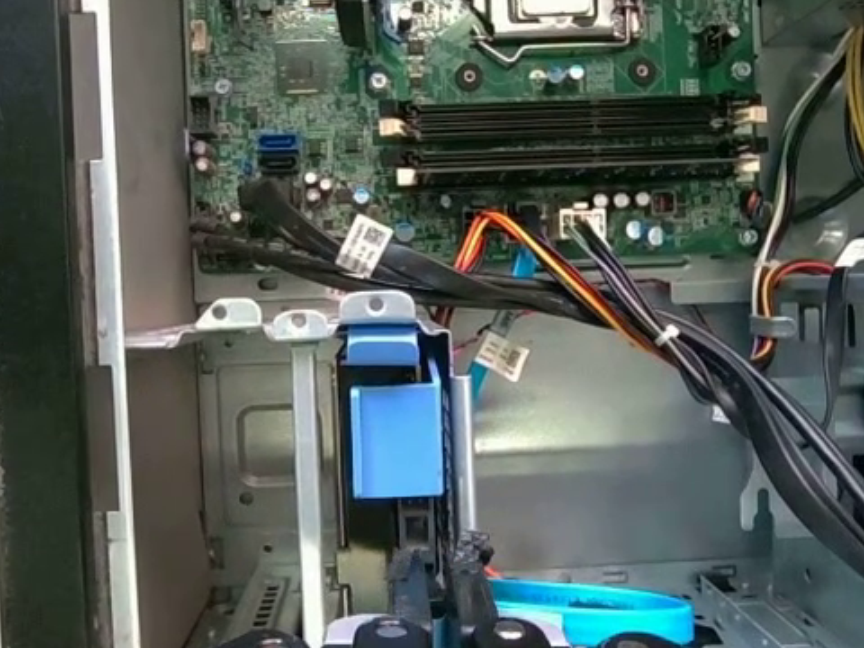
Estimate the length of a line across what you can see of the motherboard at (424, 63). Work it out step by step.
Actual size ≈ 24.4 cm
Opposite edges: (189, 63), (753, 63)
Size in the image = 753 - 189 = 564 px
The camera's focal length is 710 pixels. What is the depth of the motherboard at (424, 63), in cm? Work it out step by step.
Depth = focal length · actual size / size in the image = 710 · 24.4 / 564 = 30.7 cm
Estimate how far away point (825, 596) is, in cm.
28.1
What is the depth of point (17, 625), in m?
0.147
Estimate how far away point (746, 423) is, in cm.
24.0
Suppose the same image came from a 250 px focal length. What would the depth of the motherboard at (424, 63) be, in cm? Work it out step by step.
Depth = focal length · actual size / size in the image = 250 · 24.4 / 564 = 10.8 cm
